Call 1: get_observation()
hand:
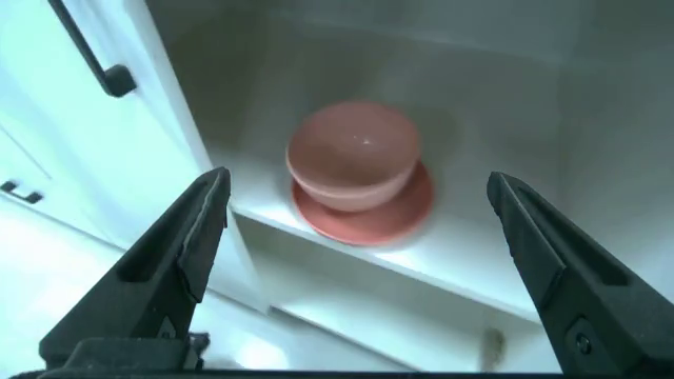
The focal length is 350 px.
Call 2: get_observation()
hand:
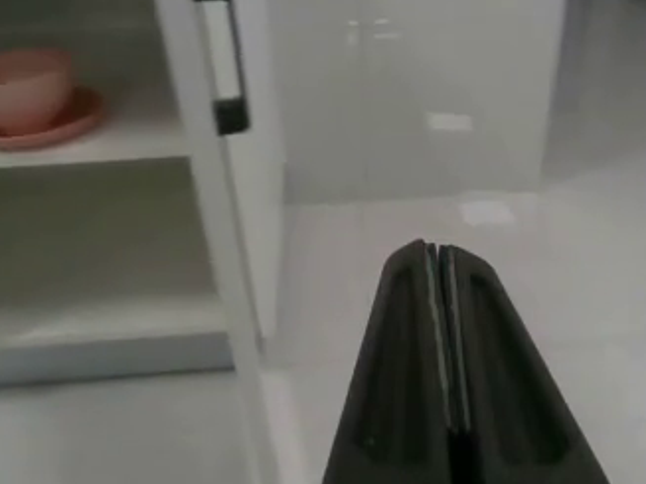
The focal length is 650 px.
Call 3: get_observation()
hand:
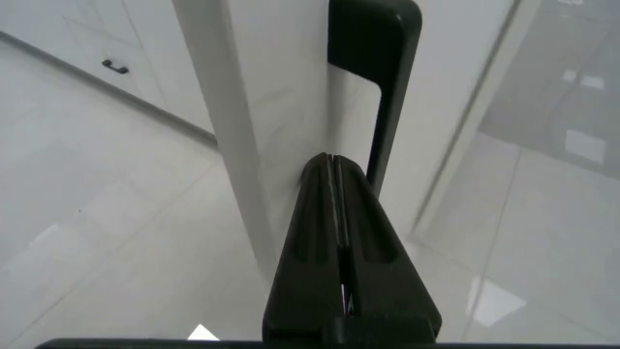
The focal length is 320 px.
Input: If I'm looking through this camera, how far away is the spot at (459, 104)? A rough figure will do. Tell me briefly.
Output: 44 centimetres, roughly.
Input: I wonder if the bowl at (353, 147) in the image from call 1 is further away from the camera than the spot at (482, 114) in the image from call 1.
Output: Nope.
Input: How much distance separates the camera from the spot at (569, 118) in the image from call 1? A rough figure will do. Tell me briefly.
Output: 49 centimetres.
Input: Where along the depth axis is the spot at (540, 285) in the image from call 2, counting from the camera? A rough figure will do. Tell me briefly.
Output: The depth is 115 centimetres.
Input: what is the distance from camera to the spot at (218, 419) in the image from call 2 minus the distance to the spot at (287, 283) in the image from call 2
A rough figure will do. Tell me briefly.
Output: Looks like -25 centimetres.
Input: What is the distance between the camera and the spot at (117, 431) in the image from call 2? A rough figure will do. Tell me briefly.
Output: Approximately 98 centimetres.
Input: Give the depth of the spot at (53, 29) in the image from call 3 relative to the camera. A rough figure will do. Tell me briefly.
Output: 107 centimetres, roughly.
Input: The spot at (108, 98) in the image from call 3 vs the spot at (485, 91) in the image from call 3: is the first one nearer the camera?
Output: Nope.
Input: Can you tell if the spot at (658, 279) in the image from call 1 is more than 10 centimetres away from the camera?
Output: Yep.
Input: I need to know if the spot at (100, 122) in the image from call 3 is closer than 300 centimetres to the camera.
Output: Yep.
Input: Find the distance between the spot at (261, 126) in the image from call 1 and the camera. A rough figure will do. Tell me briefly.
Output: 53 centimetres, roughly.
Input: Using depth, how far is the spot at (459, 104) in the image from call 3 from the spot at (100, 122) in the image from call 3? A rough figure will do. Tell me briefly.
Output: I get 127 centimetres.
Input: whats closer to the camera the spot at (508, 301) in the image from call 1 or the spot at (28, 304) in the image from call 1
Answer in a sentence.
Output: The closer one is the spot at (508, 301) in the image from call 1.
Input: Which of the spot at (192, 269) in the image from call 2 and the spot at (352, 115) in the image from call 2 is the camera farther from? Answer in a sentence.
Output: The spot at (352, 115) in the image from call 2 is farther.
